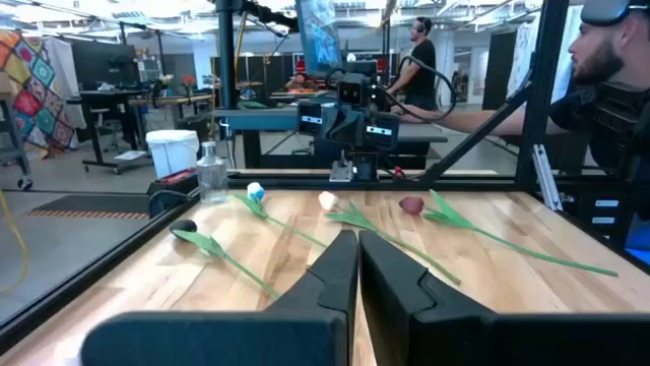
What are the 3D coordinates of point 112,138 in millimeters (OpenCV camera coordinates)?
(-3076, -672, 4645)

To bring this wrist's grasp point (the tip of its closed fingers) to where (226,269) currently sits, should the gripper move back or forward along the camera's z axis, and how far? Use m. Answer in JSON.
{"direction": "forward", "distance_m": 0.347}

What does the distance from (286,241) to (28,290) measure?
204.6 centimetres

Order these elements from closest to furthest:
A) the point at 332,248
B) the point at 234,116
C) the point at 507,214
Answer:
the point at 332,248 < the point at 507,214 < the point at 234,116

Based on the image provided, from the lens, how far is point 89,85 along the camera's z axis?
361.2 cm

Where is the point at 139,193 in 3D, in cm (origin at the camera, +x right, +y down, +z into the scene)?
(-185.1, 7.6, 321.0)

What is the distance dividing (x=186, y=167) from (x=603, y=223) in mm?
3058

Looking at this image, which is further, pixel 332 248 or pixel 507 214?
pixel 507 214

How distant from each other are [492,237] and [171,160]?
3.078 metres

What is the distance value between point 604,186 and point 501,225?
334 mm

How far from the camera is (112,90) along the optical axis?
371.1cm

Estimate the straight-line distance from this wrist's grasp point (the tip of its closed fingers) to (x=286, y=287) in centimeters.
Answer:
33.3

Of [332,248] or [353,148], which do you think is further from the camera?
[353,148]

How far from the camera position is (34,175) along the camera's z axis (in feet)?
12.662

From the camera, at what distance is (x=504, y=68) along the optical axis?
462.6cm

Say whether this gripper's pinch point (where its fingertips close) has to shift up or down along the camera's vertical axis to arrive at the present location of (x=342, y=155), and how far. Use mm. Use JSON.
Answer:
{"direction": "up", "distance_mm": 104}

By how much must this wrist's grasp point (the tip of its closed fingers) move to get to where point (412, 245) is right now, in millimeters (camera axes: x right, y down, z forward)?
(123, 74, 405)

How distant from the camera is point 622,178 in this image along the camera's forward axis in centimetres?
72.0

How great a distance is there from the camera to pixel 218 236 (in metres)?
0.556

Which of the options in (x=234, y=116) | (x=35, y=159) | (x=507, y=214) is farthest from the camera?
(x=35, y=159)

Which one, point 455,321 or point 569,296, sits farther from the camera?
point 569,296

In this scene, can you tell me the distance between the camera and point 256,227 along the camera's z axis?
58.9 cm

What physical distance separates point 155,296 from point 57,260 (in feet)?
7.405

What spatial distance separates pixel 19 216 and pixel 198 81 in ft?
10.184

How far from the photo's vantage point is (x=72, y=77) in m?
4.928

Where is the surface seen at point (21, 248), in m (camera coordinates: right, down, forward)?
(-1.969, 0.402, 2.093)

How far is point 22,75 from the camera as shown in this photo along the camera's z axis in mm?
4380
